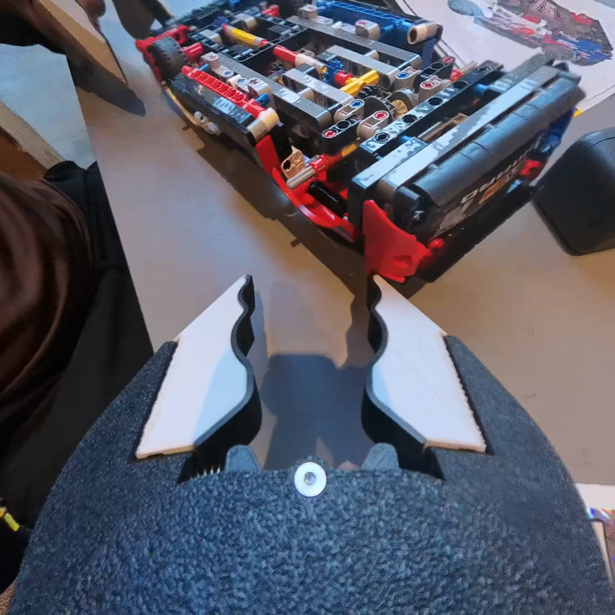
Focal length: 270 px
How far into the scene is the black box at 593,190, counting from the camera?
15.2 cm
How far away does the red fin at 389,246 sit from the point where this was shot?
11.3 cm
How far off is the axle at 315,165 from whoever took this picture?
13.4 cm
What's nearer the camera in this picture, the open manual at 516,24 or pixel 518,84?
Pixel 518,84
